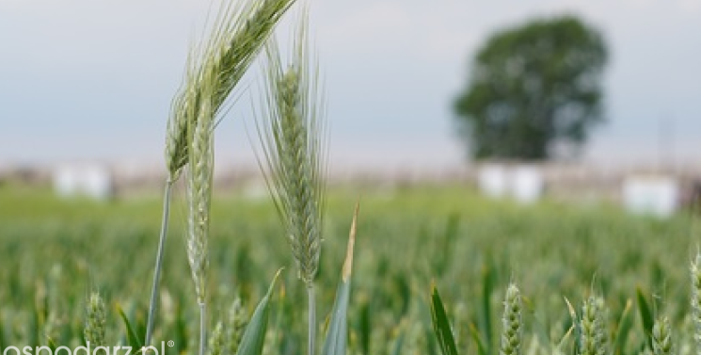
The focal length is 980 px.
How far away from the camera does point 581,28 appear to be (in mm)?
52465

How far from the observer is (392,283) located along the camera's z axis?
331 centimetres

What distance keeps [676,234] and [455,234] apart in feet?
5.50

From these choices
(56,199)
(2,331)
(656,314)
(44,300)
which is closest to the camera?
(656,314)

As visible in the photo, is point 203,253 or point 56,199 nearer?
point 203,253

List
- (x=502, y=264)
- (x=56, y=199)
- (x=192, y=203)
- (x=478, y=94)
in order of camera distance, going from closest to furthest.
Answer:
(x=192, y=203) < (x=502, y=264) < (x=56, y=199) < (x=478, y=94)

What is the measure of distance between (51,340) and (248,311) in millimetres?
1070

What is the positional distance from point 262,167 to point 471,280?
8.97 ft

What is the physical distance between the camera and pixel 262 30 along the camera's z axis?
3.59 ft

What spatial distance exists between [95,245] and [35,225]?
81.8 inches

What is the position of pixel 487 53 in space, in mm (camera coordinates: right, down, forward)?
(7323, -6627, 52539)

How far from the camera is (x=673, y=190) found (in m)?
16.9

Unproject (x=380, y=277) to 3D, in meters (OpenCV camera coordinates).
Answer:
(0.11, 0.35, 3.47)

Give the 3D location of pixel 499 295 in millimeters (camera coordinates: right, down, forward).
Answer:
(420, 332, 2792)

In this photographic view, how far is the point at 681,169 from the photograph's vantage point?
27954 millimetres

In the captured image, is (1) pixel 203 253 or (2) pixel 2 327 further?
(2) pixel 2 327

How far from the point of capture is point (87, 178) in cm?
2452

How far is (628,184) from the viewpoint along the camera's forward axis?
23.6m

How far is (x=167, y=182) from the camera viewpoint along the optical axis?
1043 millimetres

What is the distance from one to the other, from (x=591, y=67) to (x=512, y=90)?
15.3 feet

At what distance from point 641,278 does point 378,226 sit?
9.22 feet

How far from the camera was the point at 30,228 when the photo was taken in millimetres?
6722

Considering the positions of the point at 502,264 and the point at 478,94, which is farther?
the point at 478,94
